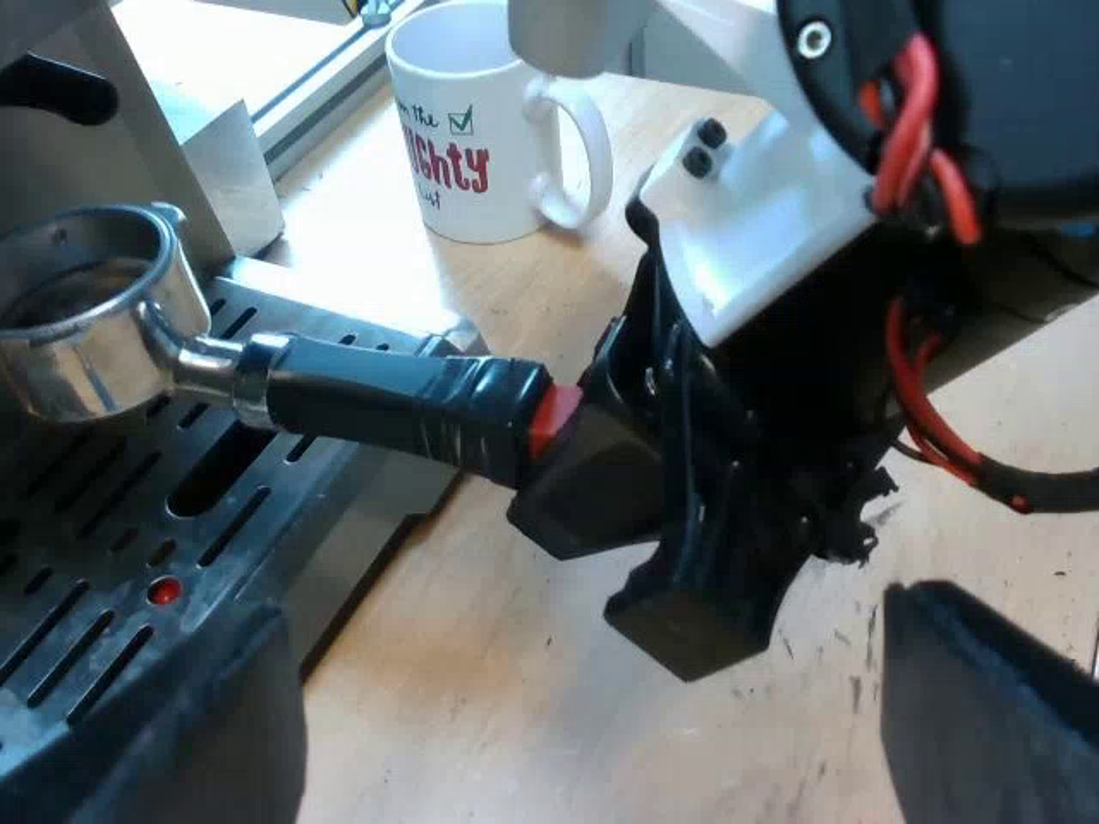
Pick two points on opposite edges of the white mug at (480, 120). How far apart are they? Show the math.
Actual size ≈ 9.7 cm
Edge pixels: (404, 136), (590, 98)
Size in pixels = √((590 - 404)² + (136 - 98)²) = 190 px
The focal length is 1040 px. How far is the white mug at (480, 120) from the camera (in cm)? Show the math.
Distance = focal length · actual size / size in pixels = 1040 · 9.7 / 190 = 53.1 cm
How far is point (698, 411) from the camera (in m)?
0.183
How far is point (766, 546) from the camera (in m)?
0.178
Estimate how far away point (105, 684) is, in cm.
31.2
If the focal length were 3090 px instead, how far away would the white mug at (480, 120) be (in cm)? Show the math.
Distance = focal length · actual size / size in pixels = 3090 · 9.7 / 190 = 157.8 cm
